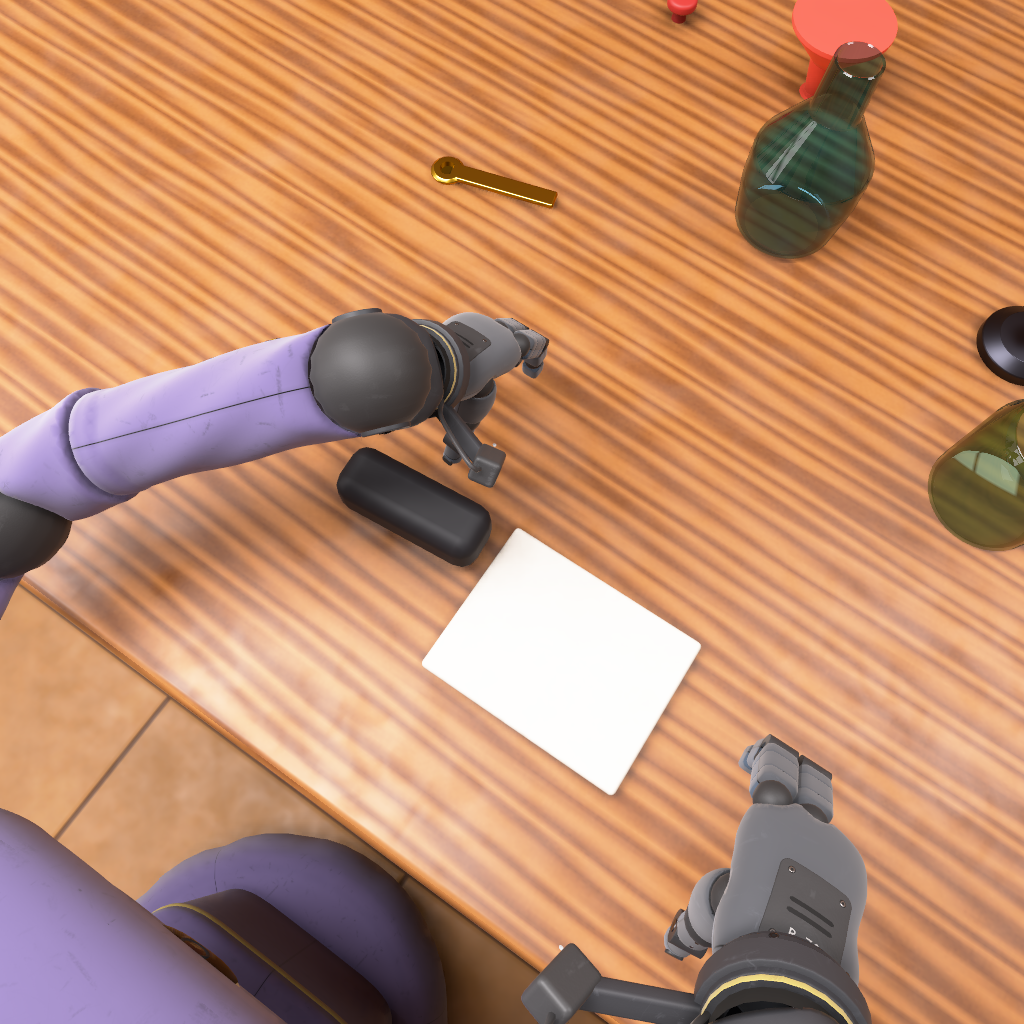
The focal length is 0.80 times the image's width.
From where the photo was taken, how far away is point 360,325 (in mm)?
462

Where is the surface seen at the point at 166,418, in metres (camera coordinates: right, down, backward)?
(-0.207, -0.056, -0.495)

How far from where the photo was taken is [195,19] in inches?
35.17

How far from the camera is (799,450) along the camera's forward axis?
2.401 ft

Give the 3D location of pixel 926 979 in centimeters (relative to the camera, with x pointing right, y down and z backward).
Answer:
(29.7, 33.5, -59.2)

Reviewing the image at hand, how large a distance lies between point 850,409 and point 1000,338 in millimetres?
154

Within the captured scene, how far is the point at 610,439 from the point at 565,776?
288mm

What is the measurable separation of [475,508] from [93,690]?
1219mm

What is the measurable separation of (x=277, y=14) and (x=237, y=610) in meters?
0.660

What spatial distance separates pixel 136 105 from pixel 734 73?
626 mm

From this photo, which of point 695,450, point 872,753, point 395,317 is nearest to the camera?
point 395,317

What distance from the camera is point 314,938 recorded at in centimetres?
123.6

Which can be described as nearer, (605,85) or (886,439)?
(886,439)

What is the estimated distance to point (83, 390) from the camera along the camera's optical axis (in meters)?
0.537

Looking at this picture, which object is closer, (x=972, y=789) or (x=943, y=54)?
(x=972, y=789)

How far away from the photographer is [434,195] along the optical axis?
81.9 centimetres

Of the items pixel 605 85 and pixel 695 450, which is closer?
pixel 695 450

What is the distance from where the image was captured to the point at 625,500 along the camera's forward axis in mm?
713

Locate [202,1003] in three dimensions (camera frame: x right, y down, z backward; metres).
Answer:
(-0.189, 0.300, -0.504)

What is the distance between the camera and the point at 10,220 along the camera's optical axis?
801 millimetres

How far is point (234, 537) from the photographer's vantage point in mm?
696

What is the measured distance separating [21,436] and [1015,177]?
927mm

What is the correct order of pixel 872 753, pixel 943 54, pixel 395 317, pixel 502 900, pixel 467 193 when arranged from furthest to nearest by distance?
pixel 943 54 → pixel 467 193 → pixel 872 753 → pixel 502 900 → pixel 395 317
